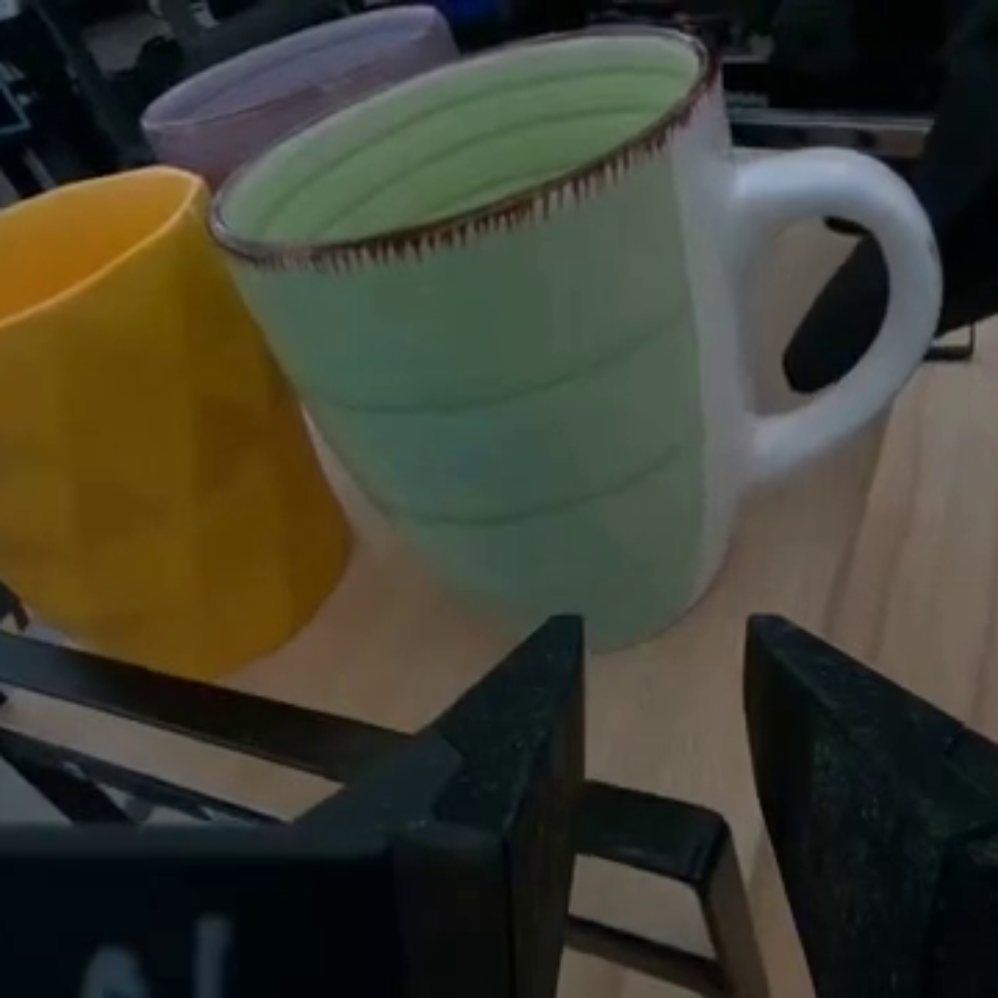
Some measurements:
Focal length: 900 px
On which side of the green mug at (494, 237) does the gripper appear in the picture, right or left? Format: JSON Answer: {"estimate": "right"}
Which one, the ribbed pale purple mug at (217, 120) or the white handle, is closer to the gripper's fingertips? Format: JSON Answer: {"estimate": "white handle"}
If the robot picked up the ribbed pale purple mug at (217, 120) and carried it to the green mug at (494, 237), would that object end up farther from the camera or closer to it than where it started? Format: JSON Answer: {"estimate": "closer"}
